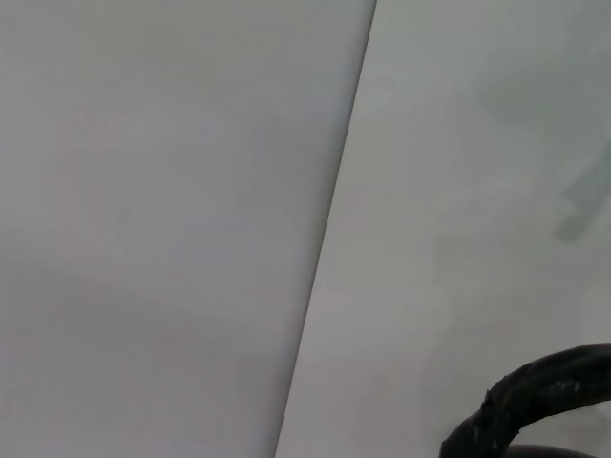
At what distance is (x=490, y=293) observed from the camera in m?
0.41

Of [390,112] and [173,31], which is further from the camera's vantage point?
[390,112]

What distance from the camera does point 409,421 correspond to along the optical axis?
0.41m

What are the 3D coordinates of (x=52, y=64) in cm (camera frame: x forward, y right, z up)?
(33.0, -13.8, 9.4)

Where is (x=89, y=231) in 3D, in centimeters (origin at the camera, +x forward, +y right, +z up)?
(34.5, -12.4, 0.0)

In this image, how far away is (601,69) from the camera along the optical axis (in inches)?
17.38

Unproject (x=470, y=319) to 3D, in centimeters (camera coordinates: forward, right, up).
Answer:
(41.5, 12.1, -6.2)

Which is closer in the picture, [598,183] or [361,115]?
[598,183]

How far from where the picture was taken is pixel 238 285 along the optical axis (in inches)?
17.47

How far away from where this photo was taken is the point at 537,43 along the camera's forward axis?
0.49m

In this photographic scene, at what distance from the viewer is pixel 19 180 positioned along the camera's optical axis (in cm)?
31.3

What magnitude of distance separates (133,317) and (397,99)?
32.8 centimetres

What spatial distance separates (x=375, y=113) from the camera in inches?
22.31

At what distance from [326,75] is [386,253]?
0.601ft

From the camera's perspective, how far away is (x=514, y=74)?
0.49m

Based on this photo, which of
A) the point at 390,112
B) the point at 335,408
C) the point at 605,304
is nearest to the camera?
the point at 605,304

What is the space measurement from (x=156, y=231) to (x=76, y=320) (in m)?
0.08

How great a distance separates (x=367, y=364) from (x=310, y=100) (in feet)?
0.78

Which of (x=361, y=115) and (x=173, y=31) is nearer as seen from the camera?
(x=173, y=31)

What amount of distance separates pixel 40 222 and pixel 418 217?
0.29 meters

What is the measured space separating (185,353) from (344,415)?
0.434 ft

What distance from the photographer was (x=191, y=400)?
1.322 feet

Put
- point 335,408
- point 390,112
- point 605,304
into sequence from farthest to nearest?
point 390,112, point 335,408, point 605,304
